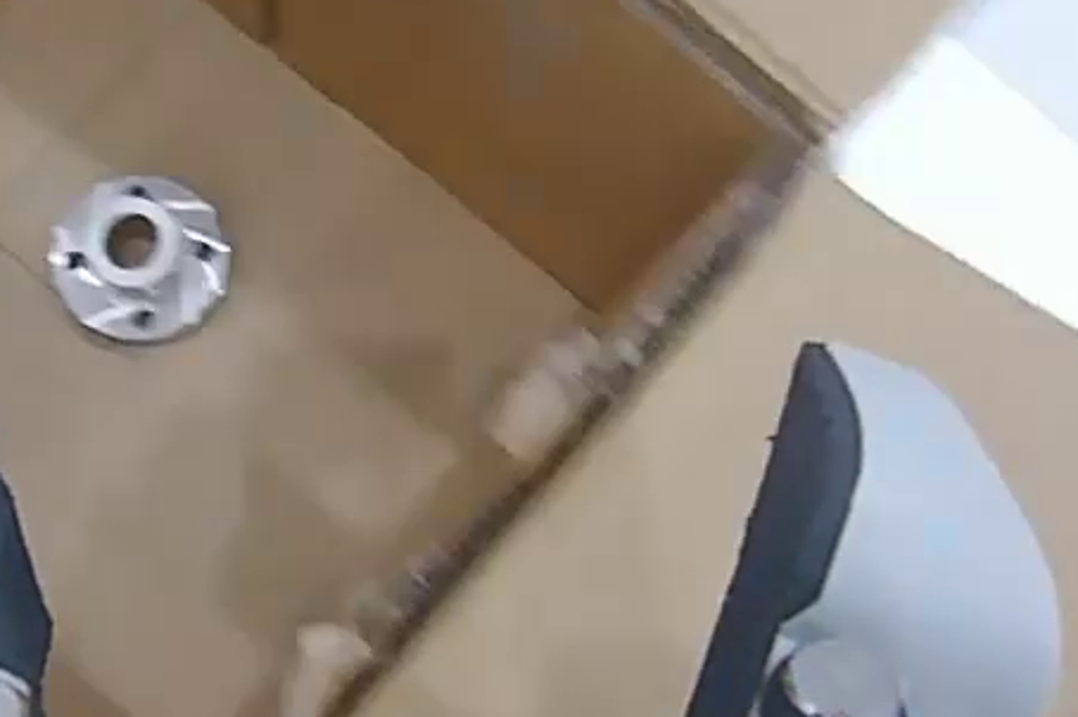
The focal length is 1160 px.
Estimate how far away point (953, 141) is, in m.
0.425
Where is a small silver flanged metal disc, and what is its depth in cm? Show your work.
Position in the image: (136, 262)
Endpoints: (46, 261), (229, 261)
Apparent size = 229 - 46 = 183 px
Physical size ≈ 5.8 cm
Depth = focal length × physical size / apparent size = 1160 × 5.8 / 183 = 36.8 cm
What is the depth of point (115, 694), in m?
0.352
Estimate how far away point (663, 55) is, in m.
0.247
